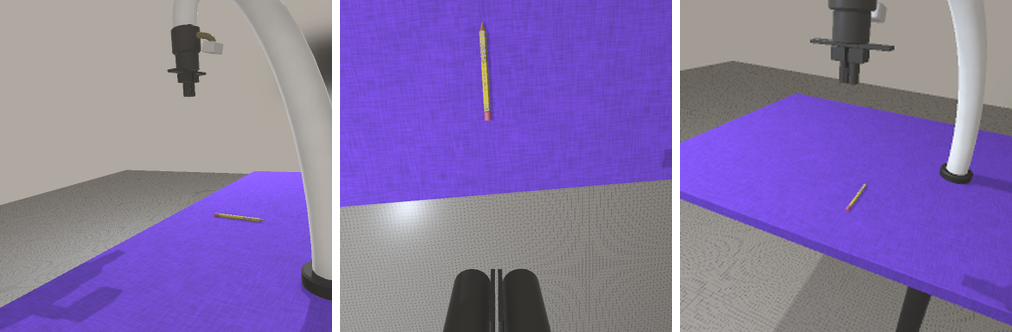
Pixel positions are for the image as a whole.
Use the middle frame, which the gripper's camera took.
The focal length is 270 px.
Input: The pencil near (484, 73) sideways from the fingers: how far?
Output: left 1.4 cm
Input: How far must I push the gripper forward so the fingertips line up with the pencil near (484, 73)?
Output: 29.1 cm
